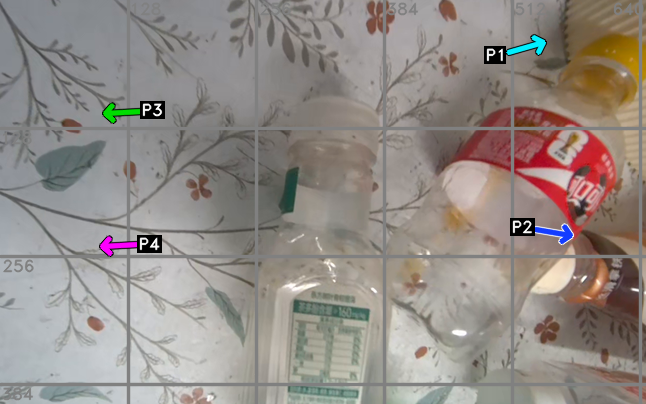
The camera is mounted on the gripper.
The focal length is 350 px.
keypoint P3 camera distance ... 16.0 cm
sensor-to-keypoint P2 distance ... 15.8 cm
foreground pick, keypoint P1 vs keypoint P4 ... keypoint P4
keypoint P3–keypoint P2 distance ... 20.9 cm
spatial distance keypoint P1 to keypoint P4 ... 26.0 cm
